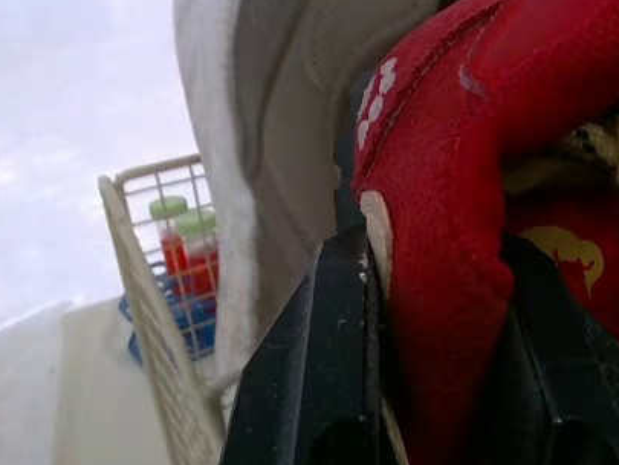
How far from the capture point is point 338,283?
0.225ft

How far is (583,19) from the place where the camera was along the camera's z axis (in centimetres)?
6.0

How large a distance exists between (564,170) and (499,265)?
2.2 centimetres

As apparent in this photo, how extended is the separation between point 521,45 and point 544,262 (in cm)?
2.6

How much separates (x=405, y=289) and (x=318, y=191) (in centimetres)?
7.3

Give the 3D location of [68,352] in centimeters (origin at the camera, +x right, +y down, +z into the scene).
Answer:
(-21.7, 10.7, 56.9)

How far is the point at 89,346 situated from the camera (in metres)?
0.57

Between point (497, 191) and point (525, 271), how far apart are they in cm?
1.1

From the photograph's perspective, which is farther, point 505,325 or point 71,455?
point 71,455

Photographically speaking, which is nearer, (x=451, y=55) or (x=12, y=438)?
(x=451, y=55)

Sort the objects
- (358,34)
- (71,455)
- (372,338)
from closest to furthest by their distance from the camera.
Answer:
1. (372,338)
2. (358,34)
3. (71,455)

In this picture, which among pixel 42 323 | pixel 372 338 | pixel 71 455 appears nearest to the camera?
pixel 372 338

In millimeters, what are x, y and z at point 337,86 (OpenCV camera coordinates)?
(6, -32, 132)

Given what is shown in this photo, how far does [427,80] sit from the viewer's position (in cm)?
8.4

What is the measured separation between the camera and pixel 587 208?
0.264ft

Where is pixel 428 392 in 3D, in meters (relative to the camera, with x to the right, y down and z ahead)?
(0.013, 0.018, 0.067)

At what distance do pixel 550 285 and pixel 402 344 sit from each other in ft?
0.06

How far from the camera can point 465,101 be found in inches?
2.60

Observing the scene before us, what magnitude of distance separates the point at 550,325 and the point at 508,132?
2.1 cm

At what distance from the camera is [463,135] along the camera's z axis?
0.213 ft

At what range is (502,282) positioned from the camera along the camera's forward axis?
0.06 m

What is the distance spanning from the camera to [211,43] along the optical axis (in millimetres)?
151

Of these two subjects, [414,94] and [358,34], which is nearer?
[414,94]
